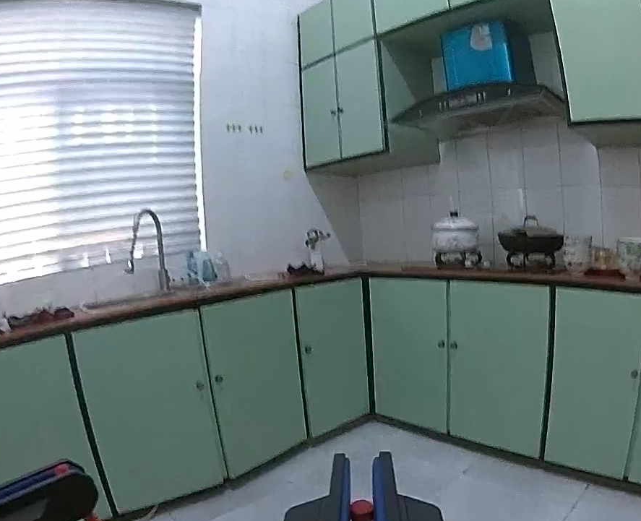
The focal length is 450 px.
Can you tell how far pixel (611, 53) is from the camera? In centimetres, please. 121.0
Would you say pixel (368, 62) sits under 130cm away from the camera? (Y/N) N
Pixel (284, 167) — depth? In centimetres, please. 245.1
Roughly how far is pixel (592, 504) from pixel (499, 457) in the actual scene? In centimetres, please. 48.8
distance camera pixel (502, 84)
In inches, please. 61.3
